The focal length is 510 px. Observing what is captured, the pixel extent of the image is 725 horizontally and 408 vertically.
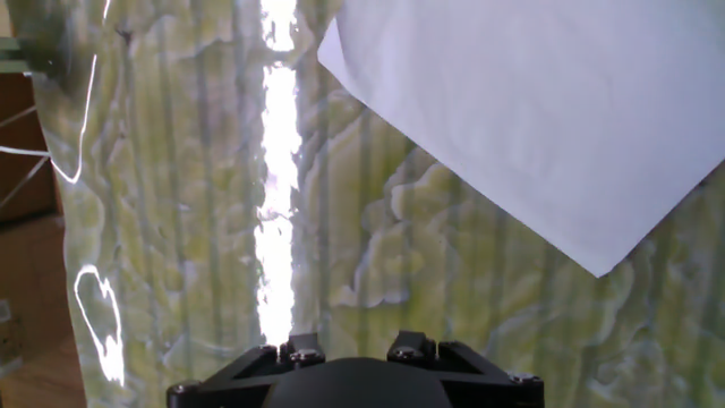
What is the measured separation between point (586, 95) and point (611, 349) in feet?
0.677

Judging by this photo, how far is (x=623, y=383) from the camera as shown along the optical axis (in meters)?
0.424

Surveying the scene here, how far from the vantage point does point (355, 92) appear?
431 millimetres

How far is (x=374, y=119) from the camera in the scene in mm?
432

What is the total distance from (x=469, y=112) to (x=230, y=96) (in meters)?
0.216

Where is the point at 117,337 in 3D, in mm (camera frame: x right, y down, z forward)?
(-282, 156, 584)

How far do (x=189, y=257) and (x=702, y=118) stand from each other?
1.520 feet

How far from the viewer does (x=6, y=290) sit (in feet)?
4.891

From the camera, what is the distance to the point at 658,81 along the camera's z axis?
0.362 m

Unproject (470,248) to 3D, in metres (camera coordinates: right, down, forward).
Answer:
(0.089, 0.042, 0.434)

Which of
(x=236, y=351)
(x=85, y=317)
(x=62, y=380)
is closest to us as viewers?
(x=236, y=351)

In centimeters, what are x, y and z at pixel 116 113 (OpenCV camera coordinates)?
(-24.8, -8.5, 51.0)

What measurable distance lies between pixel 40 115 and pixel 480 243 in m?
0.470

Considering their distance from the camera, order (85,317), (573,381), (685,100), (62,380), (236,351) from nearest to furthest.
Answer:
(685,100)
(573,381)
(236,351)
(85,317)
(62,380)

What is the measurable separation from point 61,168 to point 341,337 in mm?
348

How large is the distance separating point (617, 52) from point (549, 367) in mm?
260

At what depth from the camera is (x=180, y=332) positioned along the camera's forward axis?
0.554 meters

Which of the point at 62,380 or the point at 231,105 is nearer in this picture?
the point at 231,105

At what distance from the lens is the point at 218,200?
49.9cm

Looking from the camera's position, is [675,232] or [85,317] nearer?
[675,232]

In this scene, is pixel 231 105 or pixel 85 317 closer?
pixel 231 105

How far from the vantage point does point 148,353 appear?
575 millimetres

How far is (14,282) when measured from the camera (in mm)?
1508
